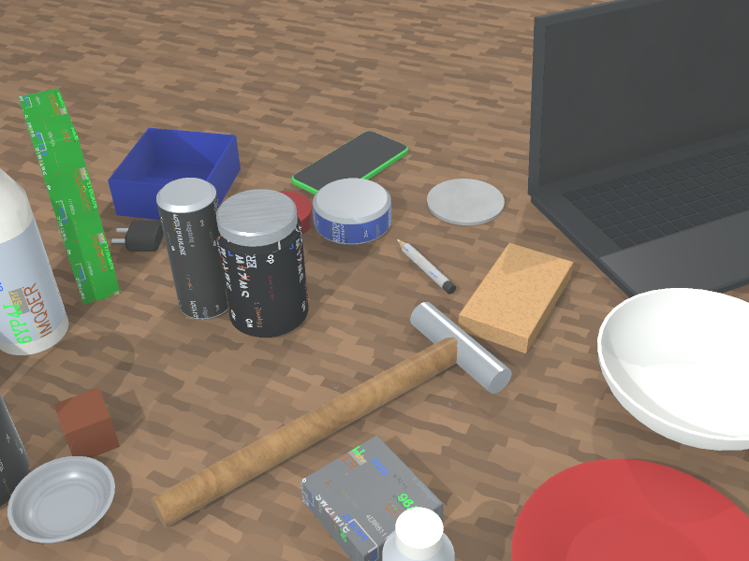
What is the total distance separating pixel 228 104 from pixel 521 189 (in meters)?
0.428

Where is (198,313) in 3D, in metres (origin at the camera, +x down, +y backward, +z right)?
(0.032, -0.819, -0.169)

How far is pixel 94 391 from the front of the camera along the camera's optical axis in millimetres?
708

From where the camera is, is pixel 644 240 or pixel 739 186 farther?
pixel 739 186

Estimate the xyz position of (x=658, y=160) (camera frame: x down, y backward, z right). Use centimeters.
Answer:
(-14.3, -101.4, 33.7)

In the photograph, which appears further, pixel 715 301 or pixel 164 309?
pixel 164 309

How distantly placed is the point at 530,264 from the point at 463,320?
10.5 cm

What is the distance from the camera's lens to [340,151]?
1.047 meters

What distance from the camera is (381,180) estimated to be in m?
1.011

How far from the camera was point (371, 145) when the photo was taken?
1.058 meters

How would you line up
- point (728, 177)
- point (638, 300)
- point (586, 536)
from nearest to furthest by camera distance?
1. point (586, 536)
2. point (638, 300)
3. point (728, 177)

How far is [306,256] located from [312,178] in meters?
0.139

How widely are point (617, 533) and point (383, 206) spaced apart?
421mm

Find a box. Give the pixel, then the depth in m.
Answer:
[70,194], 0.772 m

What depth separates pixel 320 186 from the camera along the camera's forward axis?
989mm

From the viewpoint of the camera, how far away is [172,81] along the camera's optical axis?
1216mm

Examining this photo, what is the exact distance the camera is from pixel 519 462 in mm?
691

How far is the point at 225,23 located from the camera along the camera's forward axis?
1.369 metres
